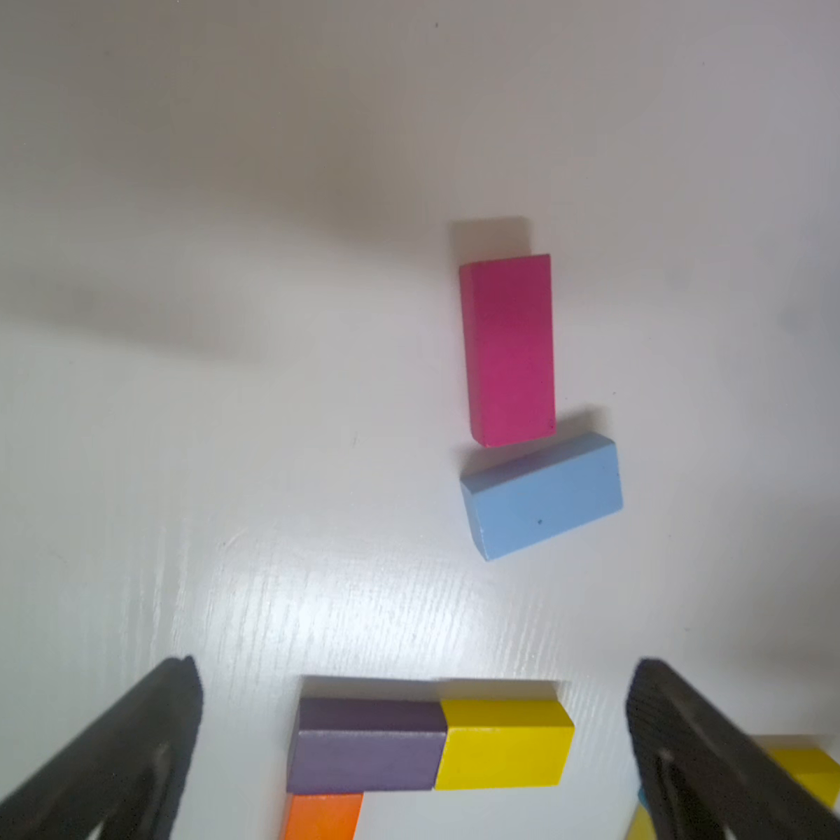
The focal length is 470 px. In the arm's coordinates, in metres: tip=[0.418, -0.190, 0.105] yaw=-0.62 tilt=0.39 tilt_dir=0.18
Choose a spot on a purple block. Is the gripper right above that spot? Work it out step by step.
Purple block: at (362, 745)
Spot straight below the gripper: (352, 516)
Gap right in the picture ≈ -0.001 m
Gap up in the picture ≈ -0.084 m
Picture right, in the arm's axes = (cos(yaw), sin(yaw)) = (cos(-0.62), sin(-0.62)) = (0.814, -0.581)
Picture up, in the arm's axes = (-sin(yaw), cos(yaw)) = (0.581, 0.814)
Move = gap right · picture right + gap up · picture up = -0.001 · (0.814, -0.581) + (-0.084) · (0.581, 0.814) = (-0.050, -0.068) m
Target = tip + move = (0.418, -0.190) + (-0.050, -0.068) = (0.368, -0.258) m
Distance to move = √((-0.050)² + (-0.068)²) = 0.084 m
Lined up (within 0.02 m)? 0.084 ≥ 0.02, so no
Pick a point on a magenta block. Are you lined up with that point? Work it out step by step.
Magenta block: at (507, 287)
Spot straight below the gripper: (352, 516)
Gap right in the picture ≈ 0.051 m
Gap up in the picture ≈ 0.078 m
Picture right, in the arm's axes = (cos(yaw), sin(yaw)) = (cos(-0.62), sin(-0.62)) = (0.814, -0.581)
Picture up, in the arm's axes = (-sin(yaw), cos(yaw)) = (0.581, 0.814)
Move = gap right · picture right + gap up · picture up = 0.051 · (0.814, -0.581) + 0.078 · (0.581, 0.814) = (0.087, 0.034) m
Target = tip + move = (0.418, -0.190) + (0.087, 0.034) = (0.505, -0.156) m
Distance to move = √(0.087² + 0.034²) = 0.093 m
Lined up (within 0.02 m)? 0.093 ≥ 0.02, so no
